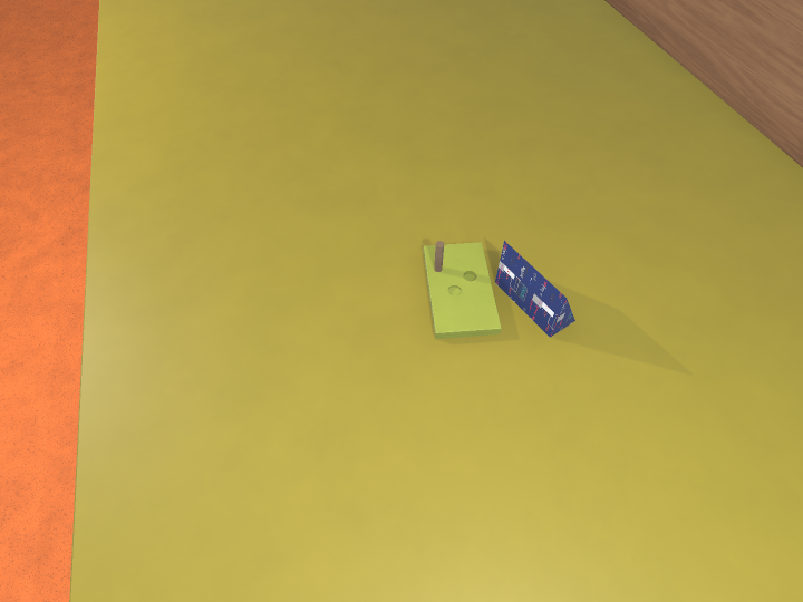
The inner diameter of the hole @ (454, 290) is 15 mm.
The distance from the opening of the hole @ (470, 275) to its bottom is 6 mm.
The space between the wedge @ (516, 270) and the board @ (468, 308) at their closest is 7 mm.
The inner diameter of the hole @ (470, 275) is 15 mm.
